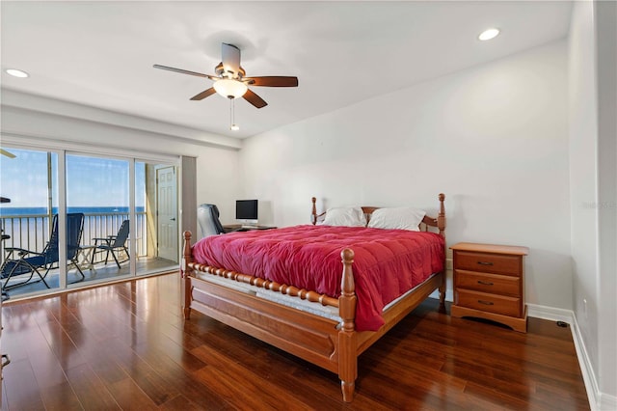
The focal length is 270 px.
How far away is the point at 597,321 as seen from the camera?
144cm

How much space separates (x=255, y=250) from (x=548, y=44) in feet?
10.8

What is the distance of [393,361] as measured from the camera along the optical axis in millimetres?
1935

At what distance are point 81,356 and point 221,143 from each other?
4.19m

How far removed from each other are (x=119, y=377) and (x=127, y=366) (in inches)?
5.1

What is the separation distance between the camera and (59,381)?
5.71ft

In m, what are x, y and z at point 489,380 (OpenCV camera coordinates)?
(1.15, 1.11, 1.70)

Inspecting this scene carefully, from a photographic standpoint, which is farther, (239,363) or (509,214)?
(509,214)

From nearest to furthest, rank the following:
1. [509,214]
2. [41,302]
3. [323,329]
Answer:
[323,329] → [509,214] → [41,302]

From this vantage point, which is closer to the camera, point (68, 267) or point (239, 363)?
point (239, 363)

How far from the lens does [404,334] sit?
2.34 m

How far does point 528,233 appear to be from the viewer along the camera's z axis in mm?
2635

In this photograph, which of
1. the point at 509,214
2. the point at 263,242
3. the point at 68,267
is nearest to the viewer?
the point at 263,242

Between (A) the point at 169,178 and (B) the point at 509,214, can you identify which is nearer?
(B) the point at 509,214

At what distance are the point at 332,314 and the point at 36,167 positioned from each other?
4.50m

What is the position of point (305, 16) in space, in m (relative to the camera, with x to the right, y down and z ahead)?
(-0.03, -1.48, 2.11)

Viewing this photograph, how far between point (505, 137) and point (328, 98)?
7.08 feet

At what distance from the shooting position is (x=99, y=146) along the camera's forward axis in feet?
13.2

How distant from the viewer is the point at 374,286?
1.71 metres

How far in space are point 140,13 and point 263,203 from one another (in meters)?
3.69

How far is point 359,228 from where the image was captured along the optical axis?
11.2 ft

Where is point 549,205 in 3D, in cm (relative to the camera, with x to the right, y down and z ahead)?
(228, 0, 254)

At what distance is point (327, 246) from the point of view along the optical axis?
1927mm
